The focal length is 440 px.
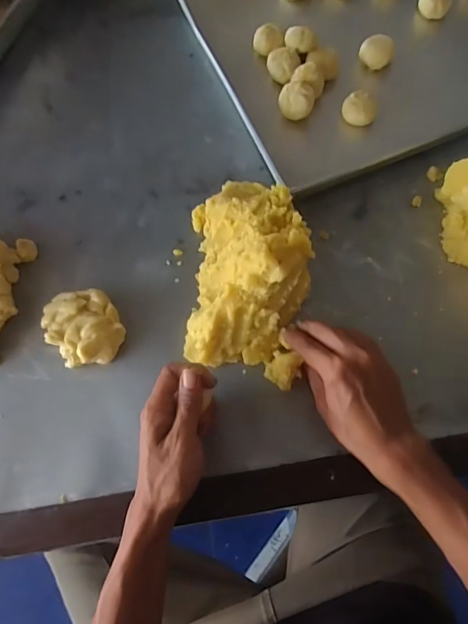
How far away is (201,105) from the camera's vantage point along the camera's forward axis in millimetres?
550

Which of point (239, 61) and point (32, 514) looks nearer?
point (32, 514)

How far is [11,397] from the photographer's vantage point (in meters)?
0.453

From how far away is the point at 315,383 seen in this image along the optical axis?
395 mm

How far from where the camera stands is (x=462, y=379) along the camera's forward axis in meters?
0.422

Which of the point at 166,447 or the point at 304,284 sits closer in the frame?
the point at 166,447

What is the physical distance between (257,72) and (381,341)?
382 mm

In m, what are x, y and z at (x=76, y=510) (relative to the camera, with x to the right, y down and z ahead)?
(-0.142, 0.180, 0.396)

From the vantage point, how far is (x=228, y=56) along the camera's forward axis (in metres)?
0.604

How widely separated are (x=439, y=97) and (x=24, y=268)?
53.0 centimetres

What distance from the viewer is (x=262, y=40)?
572mm

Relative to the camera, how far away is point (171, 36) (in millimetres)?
581

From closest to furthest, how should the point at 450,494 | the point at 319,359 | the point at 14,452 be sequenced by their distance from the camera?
the point at 450,494
the point at 319,359
the point at 14,452

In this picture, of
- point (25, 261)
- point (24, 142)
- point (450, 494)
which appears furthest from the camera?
point (24, 142)

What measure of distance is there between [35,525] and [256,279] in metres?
0.298

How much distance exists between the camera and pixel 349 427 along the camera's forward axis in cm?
35.6

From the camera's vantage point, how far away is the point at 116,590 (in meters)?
0.320

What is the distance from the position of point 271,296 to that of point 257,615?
335mm

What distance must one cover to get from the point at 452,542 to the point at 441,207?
1.140 ft

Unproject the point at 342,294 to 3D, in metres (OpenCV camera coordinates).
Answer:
(0.117, -0.018, 0.466)

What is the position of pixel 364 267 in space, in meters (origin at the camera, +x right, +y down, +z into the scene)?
(0.144, -0.048, 0.477)

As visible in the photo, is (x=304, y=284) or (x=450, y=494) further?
(x=304, y=284)

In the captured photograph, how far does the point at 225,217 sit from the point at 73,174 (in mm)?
200
